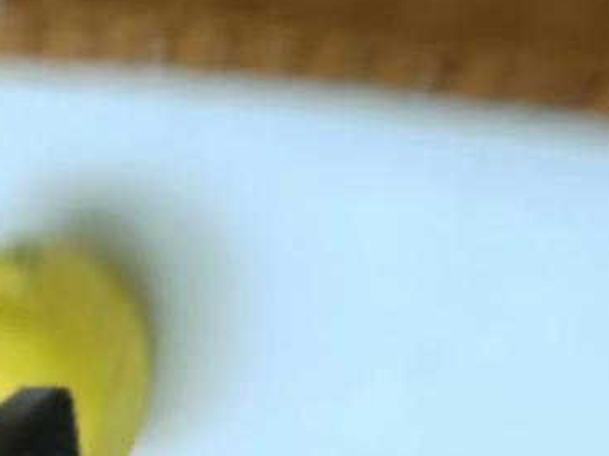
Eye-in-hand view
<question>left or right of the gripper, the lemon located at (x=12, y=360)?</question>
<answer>Hmm, left.</answer>
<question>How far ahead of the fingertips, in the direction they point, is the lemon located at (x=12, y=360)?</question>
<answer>About 4.6 in along the axis.</answer>
